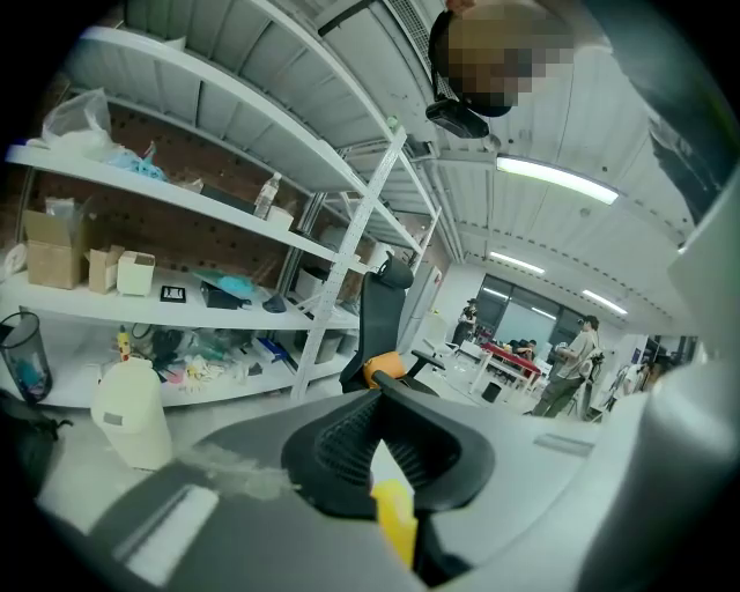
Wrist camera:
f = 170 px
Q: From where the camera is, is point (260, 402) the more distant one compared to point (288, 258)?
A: no
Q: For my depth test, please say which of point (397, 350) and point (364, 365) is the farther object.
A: point (397, 350)
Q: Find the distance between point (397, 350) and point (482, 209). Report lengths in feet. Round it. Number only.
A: 9
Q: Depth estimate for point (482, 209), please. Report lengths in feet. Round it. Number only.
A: 8
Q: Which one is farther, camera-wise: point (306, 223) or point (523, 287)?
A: point (523, 287)
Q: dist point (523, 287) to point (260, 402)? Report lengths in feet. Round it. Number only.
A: 19
